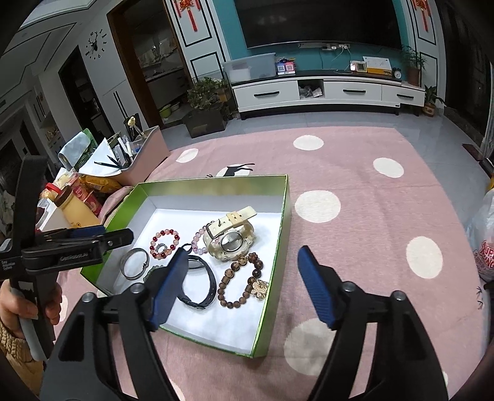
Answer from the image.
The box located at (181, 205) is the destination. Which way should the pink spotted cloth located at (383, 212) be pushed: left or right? Left.
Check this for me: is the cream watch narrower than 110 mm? Yes.
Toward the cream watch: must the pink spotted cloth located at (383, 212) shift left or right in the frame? Left.
